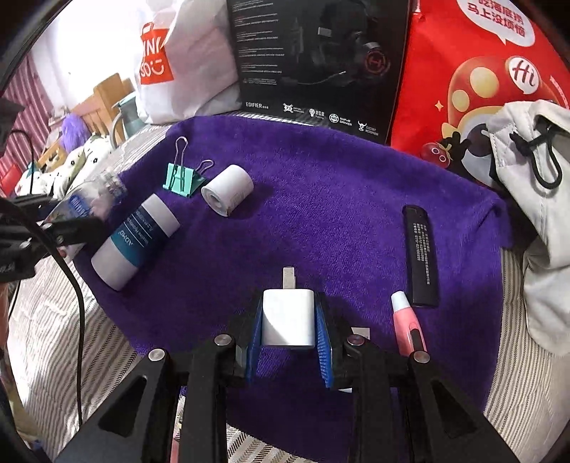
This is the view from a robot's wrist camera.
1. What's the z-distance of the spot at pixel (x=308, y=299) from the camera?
Somewhere near 10.3 cm.
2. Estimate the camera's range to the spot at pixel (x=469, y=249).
Looks like 12.5 cm.
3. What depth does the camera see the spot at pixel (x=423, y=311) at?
Around 11.6 cm.
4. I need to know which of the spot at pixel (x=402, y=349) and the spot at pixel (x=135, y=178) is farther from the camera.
The spot at pixel (x=135, y=178) lies farther out.
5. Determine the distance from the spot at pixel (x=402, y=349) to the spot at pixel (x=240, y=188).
About 15.1 cm, straight-line.
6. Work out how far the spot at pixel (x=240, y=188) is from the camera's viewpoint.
The camera is 15.7 cm from the spot at pixel (x=240, y=188).
